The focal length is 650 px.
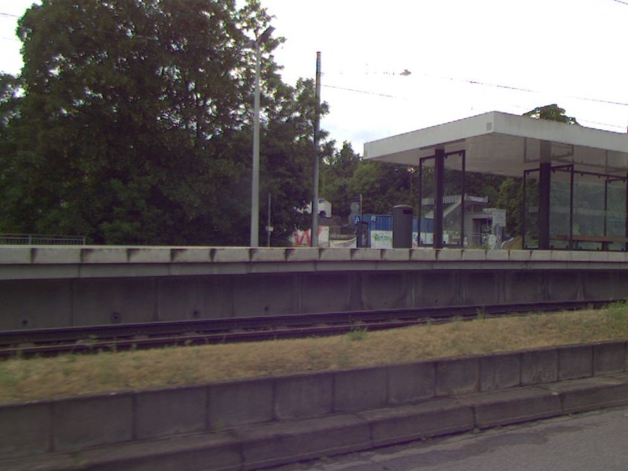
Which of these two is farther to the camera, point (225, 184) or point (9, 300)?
point (225, 184)

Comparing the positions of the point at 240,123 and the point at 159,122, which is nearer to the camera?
the point at 159,122

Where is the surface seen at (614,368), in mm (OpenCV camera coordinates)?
(3121, 1330, 6544)

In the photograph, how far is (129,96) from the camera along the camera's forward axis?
3275 centimetres

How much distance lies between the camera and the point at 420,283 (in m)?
12.3

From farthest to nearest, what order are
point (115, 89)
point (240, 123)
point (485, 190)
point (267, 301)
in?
1. point (485, 190)
2. point (240, 123)
3. point (115, 89)
4. point (267, 301)

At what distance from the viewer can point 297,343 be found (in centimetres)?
588

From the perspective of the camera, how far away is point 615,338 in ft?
21.4

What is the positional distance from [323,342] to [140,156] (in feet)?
89.6

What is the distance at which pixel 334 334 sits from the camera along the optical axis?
6555 millimetres

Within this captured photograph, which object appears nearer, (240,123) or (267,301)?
(267,301)

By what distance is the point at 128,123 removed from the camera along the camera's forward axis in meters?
32.1

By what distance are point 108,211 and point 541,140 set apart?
75.0 ft

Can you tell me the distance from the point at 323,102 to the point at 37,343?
98.2 ft

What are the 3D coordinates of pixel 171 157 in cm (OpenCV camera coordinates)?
(-682, -357, 3152)

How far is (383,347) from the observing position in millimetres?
5797

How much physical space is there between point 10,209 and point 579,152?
86.1 feet

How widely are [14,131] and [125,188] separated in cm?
631

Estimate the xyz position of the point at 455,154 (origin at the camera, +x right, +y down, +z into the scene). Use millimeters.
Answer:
(3655, -2017, 16503)

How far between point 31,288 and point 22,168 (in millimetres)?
22981

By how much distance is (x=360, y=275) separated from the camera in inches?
459

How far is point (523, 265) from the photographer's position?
13.6m

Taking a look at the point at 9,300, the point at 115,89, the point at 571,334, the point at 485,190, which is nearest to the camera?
the point at 571,334
